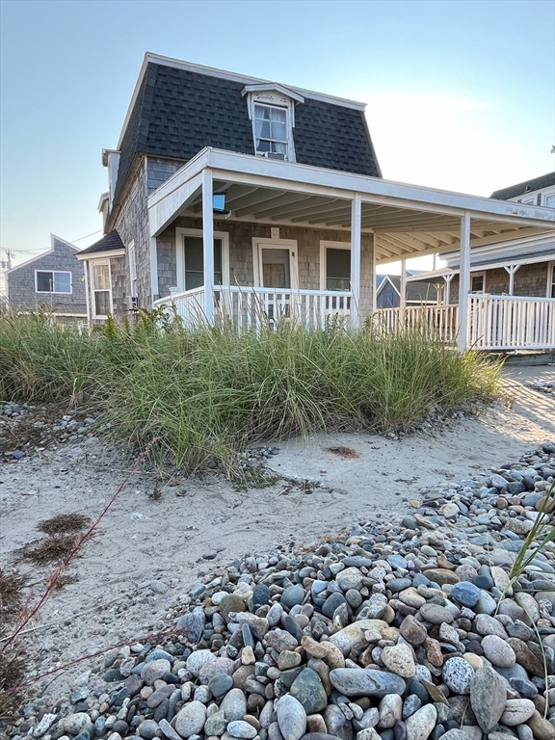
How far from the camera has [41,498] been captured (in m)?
2.69

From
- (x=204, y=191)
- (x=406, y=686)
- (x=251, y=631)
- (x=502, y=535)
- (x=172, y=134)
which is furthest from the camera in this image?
(x=172, y=134)

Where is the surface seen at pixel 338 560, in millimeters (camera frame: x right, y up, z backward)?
(234, -728, -1666)

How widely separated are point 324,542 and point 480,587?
665 mm

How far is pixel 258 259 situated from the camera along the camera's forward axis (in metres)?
9.20

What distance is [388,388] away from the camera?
12.1ft

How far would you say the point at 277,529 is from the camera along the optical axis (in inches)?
86.7

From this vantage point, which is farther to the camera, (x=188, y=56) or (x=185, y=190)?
(x=188, y=56)

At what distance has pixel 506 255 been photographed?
53.4 feet

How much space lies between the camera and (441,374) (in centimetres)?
432

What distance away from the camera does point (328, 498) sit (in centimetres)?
259

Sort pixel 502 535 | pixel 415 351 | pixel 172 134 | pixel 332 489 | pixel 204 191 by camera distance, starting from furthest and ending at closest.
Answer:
pixel 172 134 > pixel 204 191 > pixel 415 351 > pixel 332 489 > pixel 502 535

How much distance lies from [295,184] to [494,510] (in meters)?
5.11

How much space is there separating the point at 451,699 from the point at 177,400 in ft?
8.39

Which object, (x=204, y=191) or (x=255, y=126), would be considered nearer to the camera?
(x=204, y=191)

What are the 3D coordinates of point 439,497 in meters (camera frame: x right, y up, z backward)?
(0.92, -0.72, -2.46)

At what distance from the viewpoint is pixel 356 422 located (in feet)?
12.4

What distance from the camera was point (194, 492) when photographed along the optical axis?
2734 millimetres

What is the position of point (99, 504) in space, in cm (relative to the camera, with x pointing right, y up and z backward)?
(-106, -80, -259)

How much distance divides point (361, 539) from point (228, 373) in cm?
196

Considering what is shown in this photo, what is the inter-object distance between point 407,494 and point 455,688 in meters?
1.56

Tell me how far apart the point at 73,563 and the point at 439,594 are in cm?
154

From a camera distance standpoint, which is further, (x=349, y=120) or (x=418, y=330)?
(x=349, y=120)
